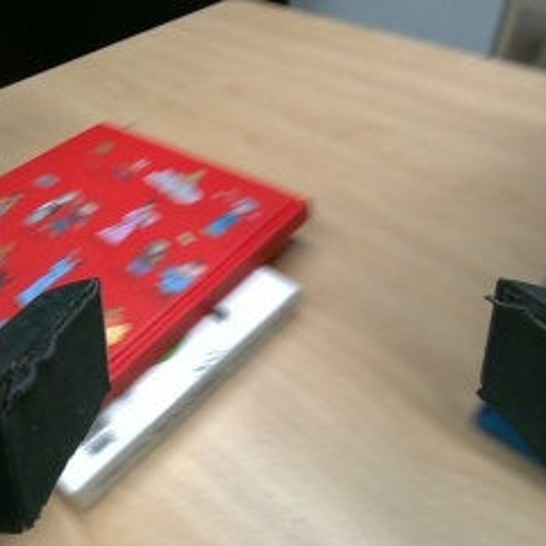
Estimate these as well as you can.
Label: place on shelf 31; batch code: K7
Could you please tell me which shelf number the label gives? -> The label gives shelf 31.
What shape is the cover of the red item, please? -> Rectangular
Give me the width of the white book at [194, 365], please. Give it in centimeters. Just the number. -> 2.4
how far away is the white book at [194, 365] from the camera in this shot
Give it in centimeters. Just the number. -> 20.5
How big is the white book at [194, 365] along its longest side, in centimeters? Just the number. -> 12.8
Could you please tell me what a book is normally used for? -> A book is normally used for reading.
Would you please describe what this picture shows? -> A red book with small colourful figures on its cover rests on top of a white book on a light wooden table, with two dark gripper fingers at the sides of the view.
